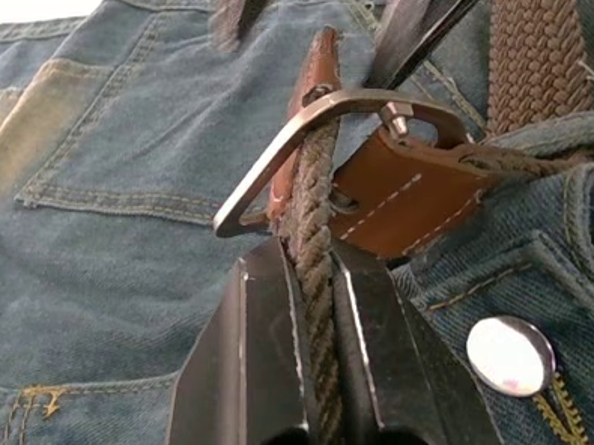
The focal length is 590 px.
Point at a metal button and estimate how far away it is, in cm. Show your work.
Location: (513, 357)
Opposite edges: (468, 356), (554, 356)
Apparent size = 554 − 468 = 86 px
Physical size ≈ 1.6 cm
Distance = focal length × physical size / apparent size = 590 × 1.6 / 86 = 11.0 cm
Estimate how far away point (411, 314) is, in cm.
7.0
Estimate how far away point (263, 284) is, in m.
0.072
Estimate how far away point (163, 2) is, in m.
0.352
